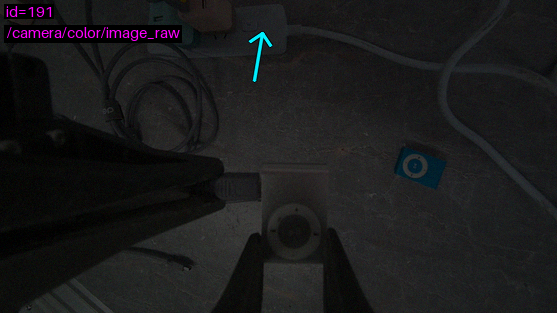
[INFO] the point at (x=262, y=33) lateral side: left
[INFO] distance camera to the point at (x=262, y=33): 228 mm
